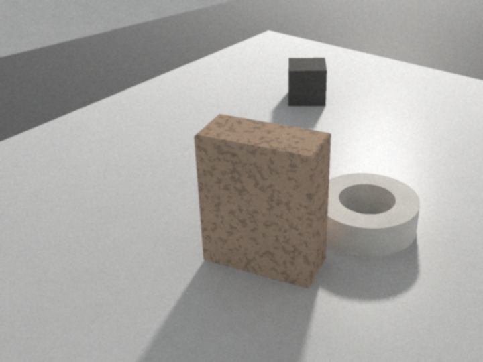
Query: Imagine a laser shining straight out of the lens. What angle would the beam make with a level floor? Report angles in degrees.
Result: 31
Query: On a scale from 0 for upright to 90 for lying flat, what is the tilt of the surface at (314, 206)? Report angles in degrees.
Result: 0
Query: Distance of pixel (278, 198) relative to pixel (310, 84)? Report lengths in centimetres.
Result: 22.2
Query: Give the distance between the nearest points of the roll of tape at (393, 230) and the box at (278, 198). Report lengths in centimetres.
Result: 1.1
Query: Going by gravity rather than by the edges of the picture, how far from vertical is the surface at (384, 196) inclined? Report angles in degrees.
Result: 0
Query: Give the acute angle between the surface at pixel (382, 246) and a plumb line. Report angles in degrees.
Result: 0
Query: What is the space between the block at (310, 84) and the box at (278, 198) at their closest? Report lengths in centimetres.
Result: 18.0
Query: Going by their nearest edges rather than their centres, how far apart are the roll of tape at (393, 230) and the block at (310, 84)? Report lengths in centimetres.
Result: 13.9
